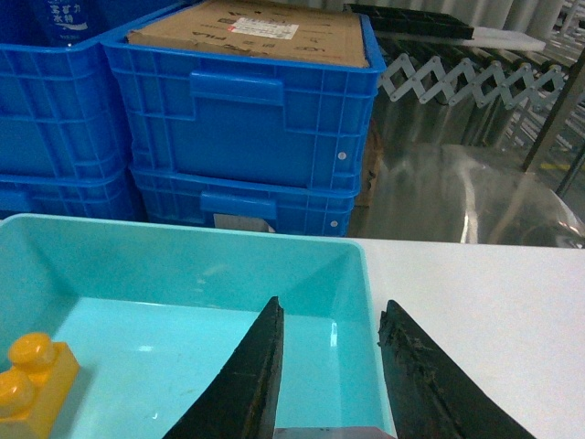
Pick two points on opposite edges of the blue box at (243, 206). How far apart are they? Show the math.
Actual size ≈ 29.8 cm
Edges: (141, 194), (349, 219)
Size in pixels = √((349 - 141)² + (219 - 194)²) = 209 px
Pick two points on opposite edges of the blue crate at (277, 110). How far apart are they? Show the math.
Actual size ≈ 29.8 cm
Edges: (130, 121), (372, 104)
Size in pixels = √((372 - 130)² + (121 - 104)²) = 243 px
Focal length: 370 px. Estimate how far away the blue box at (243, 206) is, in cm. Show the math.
Distance = focal length × actual size / size in pixels = 370 × 29.8 / 209 = 52.8 cm
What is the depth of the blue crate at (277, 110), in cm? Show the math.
Distance = focal length × actual size / size in pixels = 370 × 29.8 / 243 = 45.4 cm
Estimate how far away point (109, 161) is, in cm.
46.7
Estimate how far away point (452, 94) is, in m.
1.171
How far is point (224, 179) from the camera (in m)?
0.494
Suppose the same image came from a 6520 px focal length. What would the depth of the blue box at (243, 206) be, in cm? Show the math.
Distance = focal length × actual size / size in pixels = 6520 × 29.8 / 209 = 929.6 cm
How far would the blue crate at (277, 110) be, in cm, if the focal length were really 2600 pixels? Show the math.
Distance = focal length × actual size / size in pixels = 2600 × 29.8 / 243 = 318.8 cm
